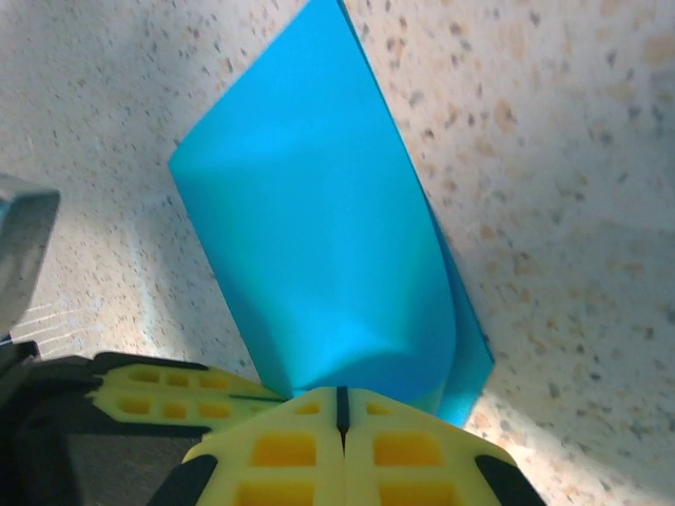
Between point (122, 412) and point (294, 420), the one closer to the camera is point (294, 420).
In terms of distance to the camera, between point (251, 110) and point (547, 58) the larger belongs to point (251, 110).
Point (513, 355) appears at a camera distance of 89 mm.
The camera is separated from point (496, 328) by 90 mm.
The estimated depth of point (408, 260) from the camera is 101 mm.
